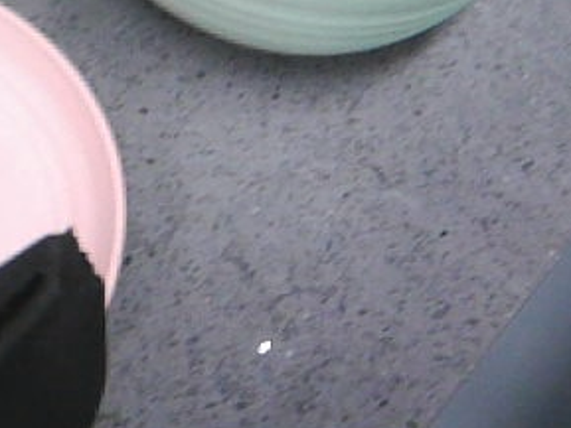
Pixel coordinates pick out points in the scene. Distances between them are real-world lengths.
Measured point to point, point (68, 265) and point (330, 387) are 234 mm apart.
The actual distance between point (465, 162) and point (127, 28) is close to 141 mm.
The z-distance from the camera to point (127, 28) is 376 mm.
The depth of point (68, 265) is 104 mm.
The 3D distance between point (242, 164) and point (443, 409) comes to 112 mm.
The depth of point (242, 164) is 359 mm.
